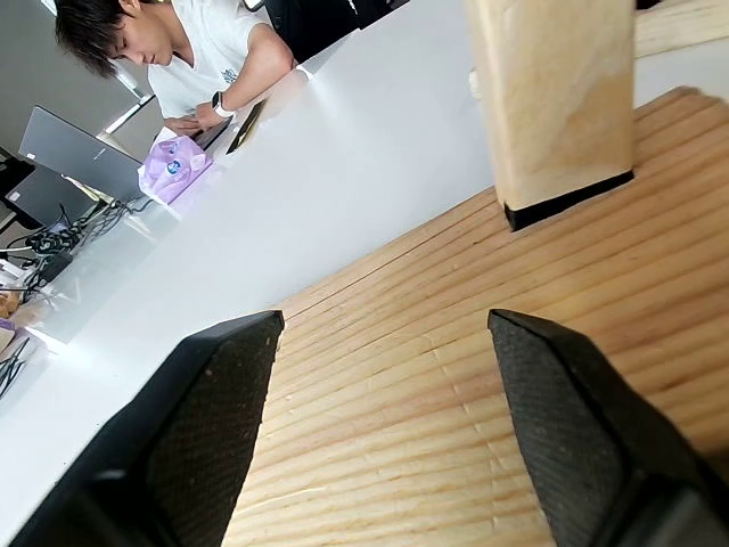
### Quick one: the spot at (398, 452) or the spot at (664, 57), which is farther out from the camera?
spot at (664, 57)

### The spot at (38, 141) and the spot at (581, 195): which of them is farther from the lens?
spot at (38, 141)

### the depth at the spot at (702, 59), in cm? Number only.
14.9

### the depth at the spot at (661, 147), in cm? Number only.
13.2

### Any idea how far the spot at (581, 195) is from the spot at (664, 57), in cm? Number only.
10.0

